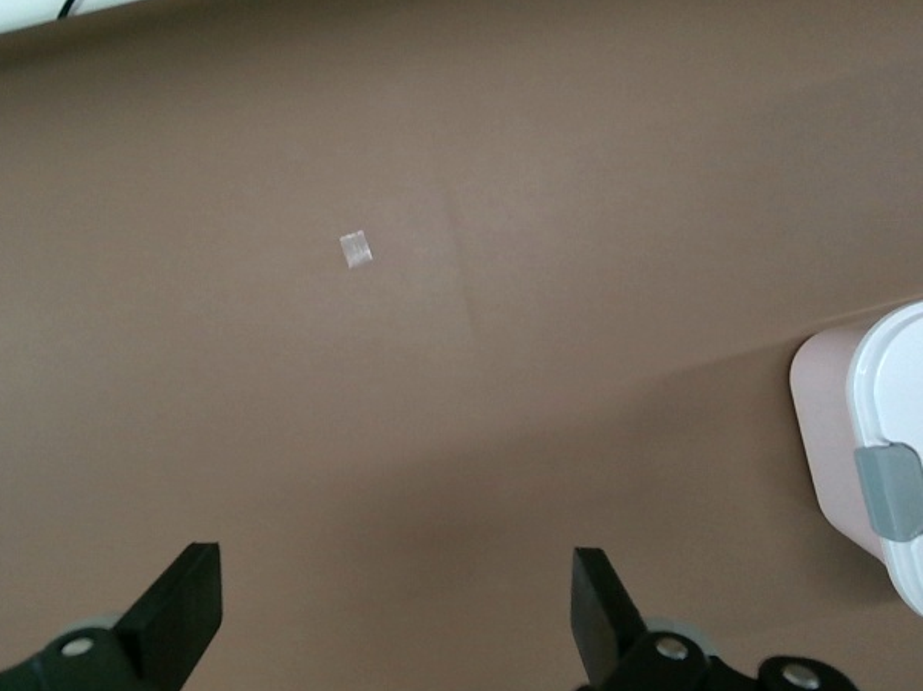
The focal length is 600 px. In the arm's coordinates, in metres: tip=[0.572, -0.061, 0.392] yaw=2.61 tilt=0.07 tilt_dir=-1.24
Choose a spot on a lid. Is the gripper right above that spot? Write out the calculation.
Lid: at (886, 366)
Where the gripper would land: (448, 384)
Error right in the picture ≈ 0.301 m
Error up in the picture ≈ 0.026 m
Picture right, in the arm's axes = (cos(yaw), sin(yaw)) = (cos(2.61), sin(2.61)) = (-0.862, 0.507)
Picture up, in the arm's axes = (-sin(yaw), cos(yaw)) = (-0.507, -0.862)
Move = error right × picture right + error up × picture up = 0.301 × (-0.862, 0.507) + 0.026 × (-0.507, -0.862) = (-0.273, 0.130) m
Goal = tip + move = (0.572, -0.061) + (-0.273, 0.130) = (0.299, 0.069) m
Distance to move = √((-0.273)² + 0.130²) = 0.302 m
Lined up (within 0.02 m)? 0.302 ≥ 0.02, so no
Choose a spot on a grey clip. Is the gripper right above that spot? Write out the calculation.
Grey clip: at (889, 470)
Where the gripper would land: (448, 384)
Error right in the picture ≈ 0.303 m
Error up in the picture ≈ -0.044 m
Picture right, in the arm's axes = (cos(yaw), sin(yaw)) = (cos(2.61), sin(2.61)) = (-0.862, 0.507)
Picture up, in the arm's axes = (-sin(yaw), cos(yaw)) = (-0.507, -0.862)
Move = error right × picture right + error up × picture up = 0.303 × (-0.862, 0.507) + (-0.044) × (-0.507, -0.862) = (-0.239, 0.192) m
Goal = tip + move = (0.572, -0.061) + (-0.239, 0.192) = (0.333, 0.131) m
Distance to move = √((-0.239)² + 0.192²) = 0.307 m
Lined up (within 0.02 m)? 0.307 ≥ 0.02, so no
